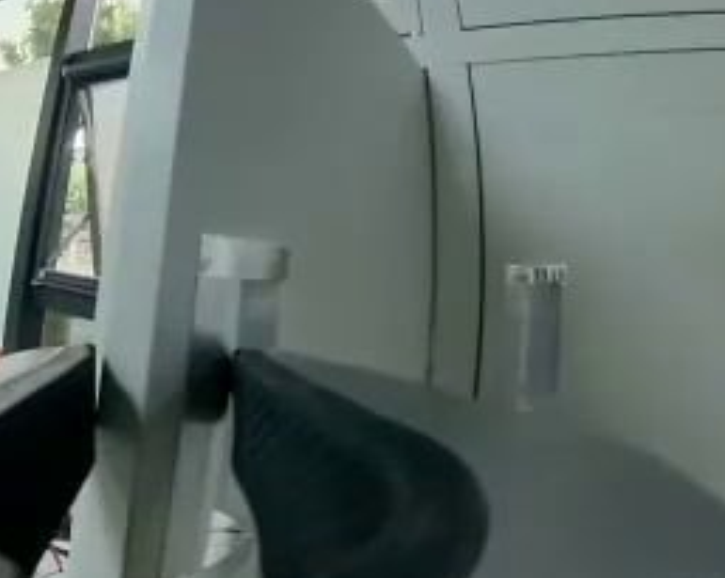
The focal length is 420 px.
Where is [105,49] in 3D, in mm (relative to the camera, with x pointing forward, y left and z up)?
(1071, 812, 770)

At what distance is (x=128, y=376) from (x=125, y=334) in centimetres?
1.0

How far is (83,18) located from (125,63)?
36.4 cm

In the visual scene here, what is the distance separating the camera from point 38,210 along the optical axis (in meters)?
1.104

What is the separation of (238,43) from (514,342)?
0.879ft

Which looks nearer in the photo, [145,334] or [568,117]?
[145,334]

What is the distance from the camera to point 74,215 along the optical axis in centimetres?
126.3

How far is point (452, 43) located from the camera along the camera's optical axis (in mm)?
307

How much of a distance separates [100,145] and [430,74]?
1.374 m

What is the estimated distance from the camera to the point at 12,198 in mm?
1235

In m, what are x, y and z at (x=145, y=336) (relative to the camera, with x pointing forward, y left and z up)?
(0.095, 0.049, -0.014)

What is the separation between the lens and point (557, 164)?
30.2 cm

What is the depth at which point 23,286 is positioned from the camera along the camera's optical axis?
3.683 feet

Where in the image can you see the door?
(286,133)

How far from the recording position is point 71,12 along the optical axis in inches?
41.43

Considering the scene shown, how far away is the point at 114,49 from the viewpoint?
3.500 ft

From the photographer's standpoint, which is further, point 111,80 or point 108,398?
point 111,80

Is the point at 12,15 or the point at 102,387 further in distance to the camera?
the point at 12,15
